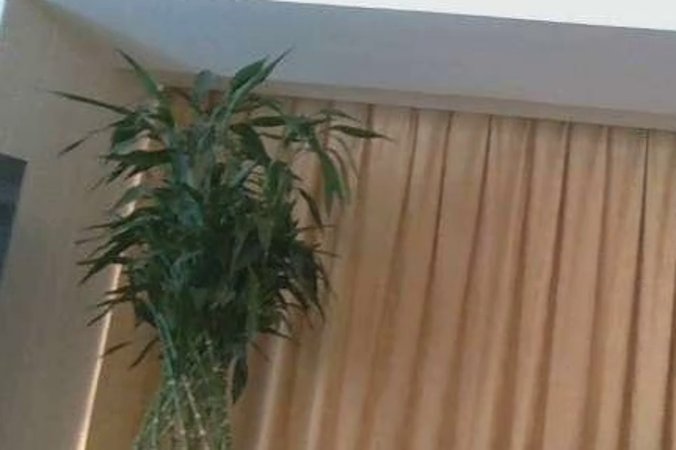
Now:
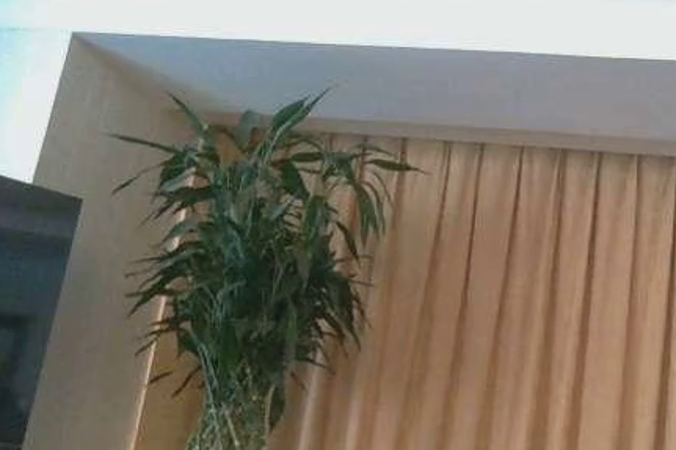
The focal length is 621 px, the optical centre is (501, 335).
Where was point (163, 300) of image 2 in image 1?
[118, 268]
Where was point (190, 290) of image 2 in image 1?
[146, 259]
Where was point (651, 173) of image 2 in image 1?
[621, 144]
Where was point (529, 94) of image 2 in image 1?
[498, 61]
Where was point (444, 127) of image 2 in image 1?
[411, 94]
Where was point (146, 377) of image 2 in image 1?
[101, 348]
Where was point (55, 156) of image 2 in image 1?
out of view
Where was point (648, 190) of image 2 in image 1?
[618, 162]
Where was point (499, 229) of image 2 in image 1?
[467, 200]
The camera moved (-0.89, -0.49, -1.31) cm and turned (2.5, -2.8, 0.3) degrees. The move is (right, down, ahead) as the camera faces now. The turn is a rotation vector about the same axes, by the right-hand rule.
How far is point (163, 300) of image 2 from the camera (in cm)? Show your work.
Same point in image 1: (118, 268)
Lens distortion: small
With the camera's turn undone = (118, 268) rotated by (-2.5, 2.8, -0.3) degrees = (160, 299)
Disparity in x = 160 - 163 = -3 px, too small to triangulate
Depth ≈ 263.8 cm
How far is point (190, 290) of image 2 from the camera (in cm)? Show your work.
Same point in image 1: (146, 259)
Lens distortion: small
With the camera's turn undone = (146, 259) rotated by (-2.5, 2.8, -0.3) degrees = (186, 290)
Disparity in x = 186 - 190 = -4 px, too small to triangulate
Depth ≈ 193.9 cm
